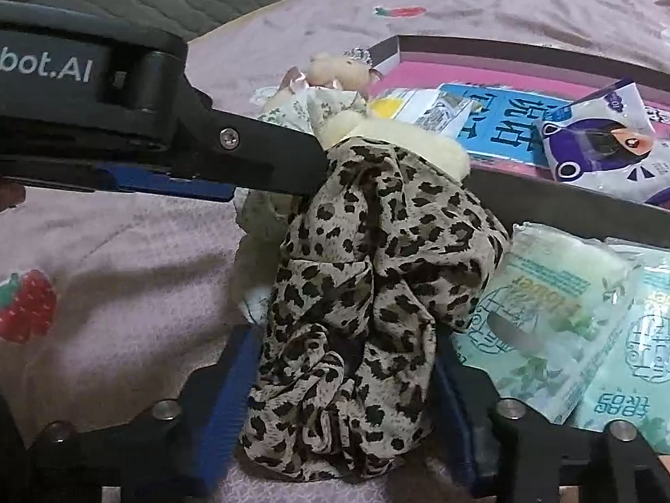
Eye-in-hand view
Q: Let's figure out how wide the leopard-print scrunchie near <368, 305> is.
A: Roughly 1.9 in
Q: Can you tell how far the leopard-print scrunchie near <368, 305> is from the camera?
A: Roughly 4.3 in
